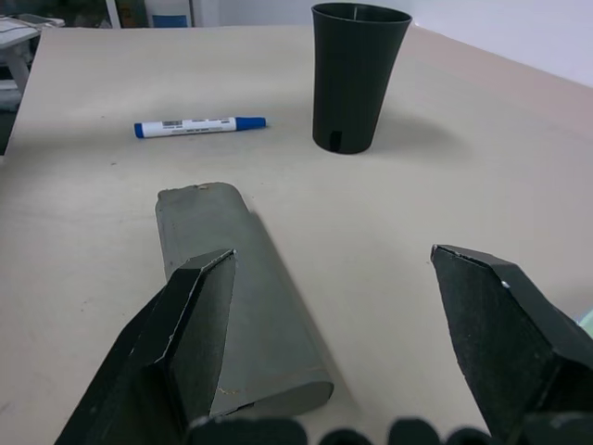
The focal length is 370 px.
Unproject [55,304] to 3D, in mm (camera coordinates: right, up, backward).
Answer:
(-128, -44, -195)

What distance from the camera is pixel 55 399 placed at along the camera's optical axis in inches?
6.20

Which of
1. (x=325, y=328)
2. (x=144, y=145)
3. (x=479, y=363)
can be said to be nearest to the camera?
(x=479, y=363)

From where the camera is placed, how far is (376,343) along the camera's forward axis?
0.620 ft

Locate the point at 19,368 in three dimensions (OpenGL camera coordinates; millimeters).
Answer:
(-125, -67, -166)

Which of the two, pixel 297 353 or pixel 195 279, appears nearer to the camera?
pixel 195 279

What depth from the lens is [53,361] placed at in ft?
0.559

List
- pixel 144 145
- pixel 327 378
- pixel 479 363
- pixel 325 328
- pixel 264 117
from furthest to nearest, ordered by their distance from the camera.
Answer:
1. pixel 264 117
2. pixel 144 145
3. pixel 325 328
4. pixel 327 378
5. pixel 479 363

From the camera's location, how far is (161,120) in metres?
0.374

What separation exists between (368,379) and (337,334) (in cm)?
2.7

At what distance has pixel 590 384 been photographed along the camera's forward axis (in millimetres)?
56

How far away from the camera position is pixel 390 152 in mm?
351

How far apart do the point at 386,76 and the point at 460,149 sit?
11.8 centimetres

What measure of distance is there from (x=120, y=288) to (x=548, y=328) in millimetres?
205

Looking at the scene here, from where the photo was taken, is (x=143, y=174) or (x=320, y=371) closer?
(x=320, y=371)

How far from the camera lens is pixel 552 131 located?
416mm

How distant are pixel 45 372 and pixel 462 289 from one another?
18.2 cm

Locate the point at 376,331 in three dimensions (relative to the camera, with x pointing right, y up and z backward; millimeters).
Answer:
(46, -58, -194)

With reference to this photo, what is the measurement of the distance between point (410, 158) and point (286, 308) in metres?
0.231

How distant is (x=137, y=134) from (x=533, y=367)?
0.350 meters

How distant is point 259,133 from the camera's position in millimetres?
364

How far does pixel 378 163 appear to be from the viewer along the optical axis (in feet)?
1.094

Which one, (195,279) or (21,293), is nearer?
(195,279)
